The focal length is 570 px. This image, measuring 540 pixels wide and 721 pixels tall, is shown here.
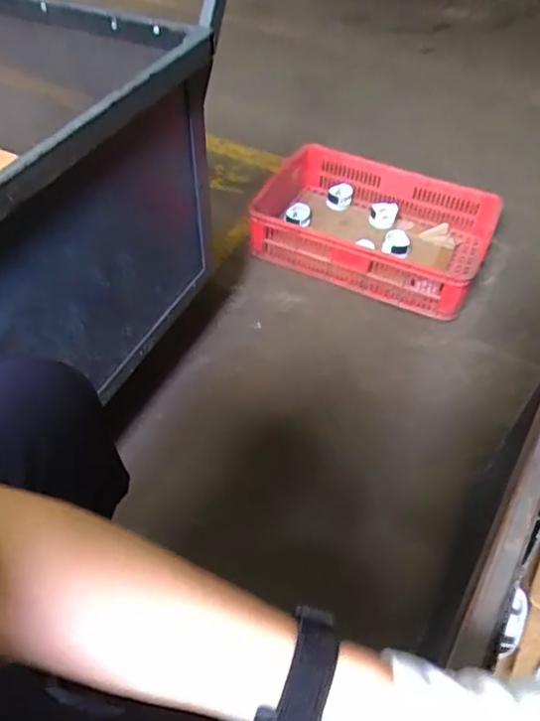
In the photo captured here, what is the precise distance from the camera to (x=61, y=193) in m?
0.71

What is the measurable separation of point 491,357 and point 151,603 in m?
1.26

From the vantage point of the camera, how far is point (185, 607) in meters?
0.28

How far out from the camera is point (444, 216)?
66.65 inches

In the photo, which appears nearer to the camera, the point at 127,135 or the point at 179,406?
the point at 127,135

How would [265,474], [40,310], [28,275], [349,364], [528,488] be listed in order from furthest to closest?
[349,364] > [265,474] > [40,310] > [28,275] > [528,488]

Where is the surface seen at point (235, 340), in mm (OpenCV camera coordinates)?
(-84, -50, 1406)

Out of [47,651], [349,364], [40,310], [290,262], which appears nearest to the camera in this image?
[47,651]

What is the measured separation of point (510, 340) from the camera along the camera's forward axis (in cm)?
140.3

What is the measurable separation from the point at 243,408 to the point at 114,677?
3.430 ft

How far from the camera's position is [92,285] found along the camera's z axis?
844mm

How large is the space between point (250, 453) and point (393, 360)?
41.9 centimetres

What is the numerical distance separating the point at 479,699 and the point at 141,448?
3.346ft

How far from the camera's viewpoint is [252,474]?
1239 millimetres

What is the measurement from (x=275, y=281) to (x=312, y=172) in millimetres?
458

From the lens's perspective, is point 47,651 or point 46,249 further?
point 46,249

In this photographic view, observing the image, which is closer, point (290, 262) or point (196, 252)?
point (196, 252)

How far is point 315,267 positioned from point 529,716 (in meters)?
1.36

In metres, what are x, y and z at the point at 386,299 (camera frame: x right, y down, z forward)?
(0.305, -0.159, 1.493)

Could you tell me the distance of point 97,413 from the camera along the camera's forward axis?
613mm

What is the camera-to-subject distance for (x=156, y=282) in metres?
1.06

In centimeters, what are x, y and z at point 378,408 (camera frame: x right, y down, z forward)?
(25.2, 11.1, 132.3)

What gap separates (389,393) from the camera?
52.74 inches
